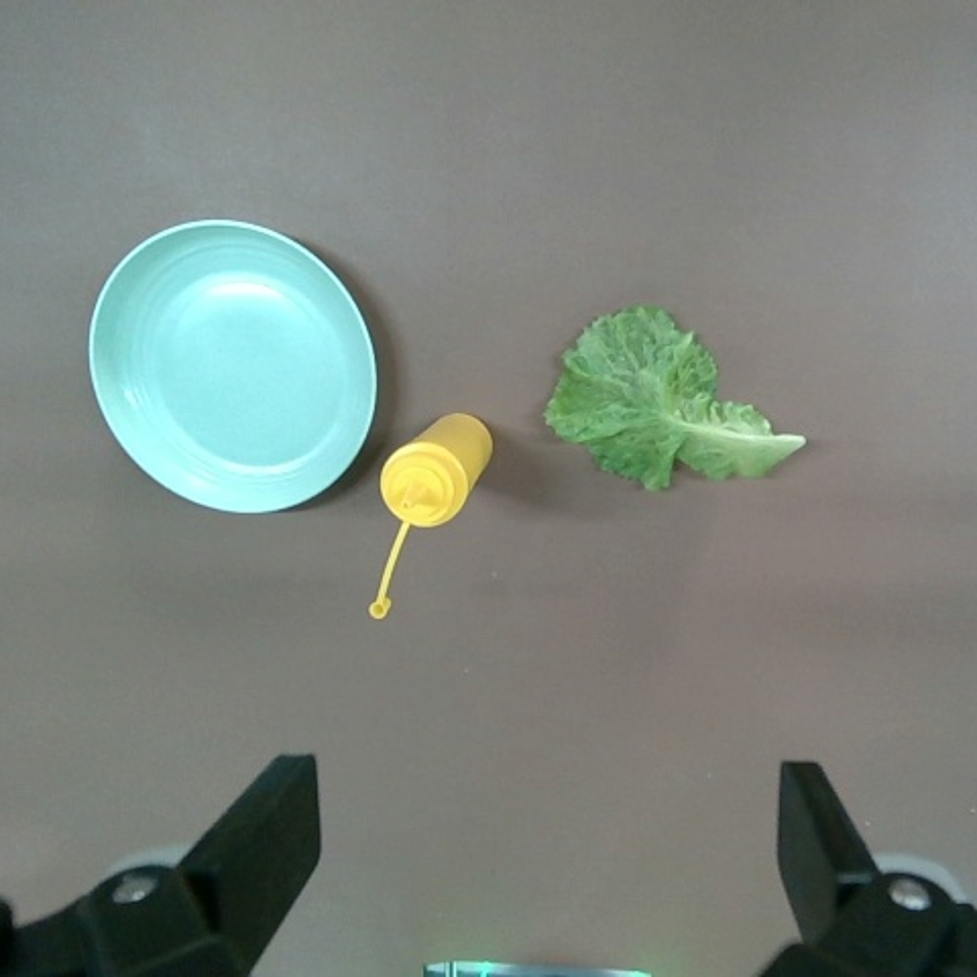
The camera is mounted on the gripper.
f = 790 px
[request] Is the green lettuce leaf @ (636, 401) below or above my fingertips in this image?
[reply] The green lettuce leaf @ (636, 401) appears above the fingertips in the image.
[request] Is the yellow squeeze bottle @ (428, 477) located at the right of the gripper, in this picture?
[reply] Nope.
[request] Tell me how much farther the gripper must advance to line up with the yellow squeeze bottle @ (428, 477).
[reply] Around 0.264 metres forward.
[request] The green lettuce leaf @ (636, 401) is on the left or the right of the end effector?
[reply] Looks like right.
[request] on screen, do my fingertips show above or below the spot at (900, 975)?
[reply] In the photo, the fingertips are above the spot at (900, 975).
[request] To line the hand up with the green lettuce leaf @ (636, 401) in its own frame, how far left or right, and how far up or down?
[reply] It's 0.034 metres right and 0.077 metres up in the gripper's frame.
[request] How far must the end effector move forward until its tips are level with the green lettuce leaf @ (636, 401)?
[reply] Around 0.390 metres to go.
